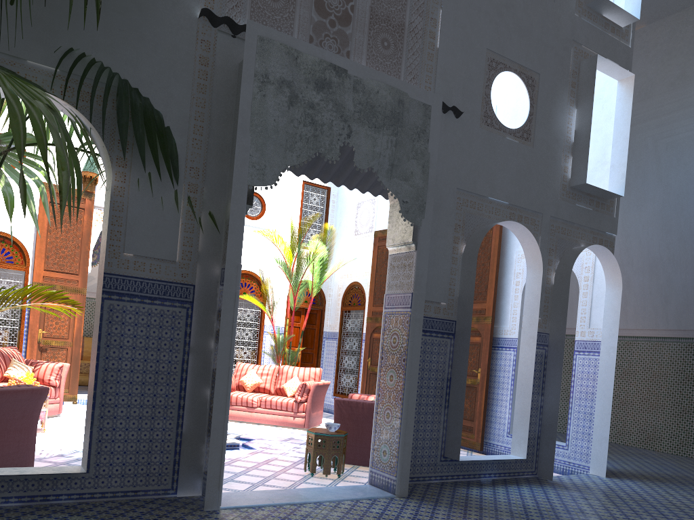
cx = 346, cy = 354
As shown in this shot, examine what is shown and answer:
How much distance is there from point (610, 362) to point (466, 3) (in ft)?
9.50

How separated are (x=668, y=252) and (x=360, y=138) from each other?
5.19m

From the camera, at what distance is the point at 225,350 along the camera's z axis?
9.48 feet

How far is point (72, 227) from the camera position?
271 inches

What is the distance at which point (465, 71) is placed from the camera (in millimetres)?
3981

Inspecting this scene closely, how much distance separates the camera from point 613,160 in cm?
484

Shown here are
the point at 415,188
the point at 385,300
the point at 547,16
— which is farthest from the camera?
the point at 547,16

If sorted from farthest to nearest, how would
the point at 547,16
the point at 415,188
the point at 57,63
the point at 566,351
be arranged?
the point at 566,351, the point at 547,16, the point at 415,188, the point at 57,63

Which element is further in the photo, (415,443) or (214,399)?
(415,443)

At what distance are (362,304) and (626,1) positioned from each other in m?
4.50

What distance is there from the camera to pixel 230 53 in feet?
10.3

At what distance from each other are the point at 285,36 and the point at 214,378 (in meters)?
1.77

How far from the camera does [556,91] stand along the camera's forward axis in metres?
4.46

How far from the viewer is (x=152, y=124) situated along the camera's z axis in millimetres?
2867

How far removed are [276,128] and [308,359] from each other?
5990 millimetres

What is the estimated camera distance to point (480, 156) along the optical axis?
4090mm

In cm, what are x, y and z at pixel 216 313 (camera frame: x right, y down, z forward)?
(-70, -21, 317)

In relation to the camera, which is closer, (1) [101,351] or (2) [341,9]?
(1) [101,351]

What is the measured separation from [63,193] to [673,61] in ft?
24.3

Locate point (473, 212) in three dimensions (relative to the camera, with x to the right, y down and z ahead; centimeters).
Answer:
(87, -98, 409)

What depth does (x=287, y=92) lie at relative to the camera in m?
2.99

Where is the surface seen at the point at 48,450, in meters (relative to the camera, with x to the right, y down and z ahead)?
(-2.21, 0.72, 4.39)
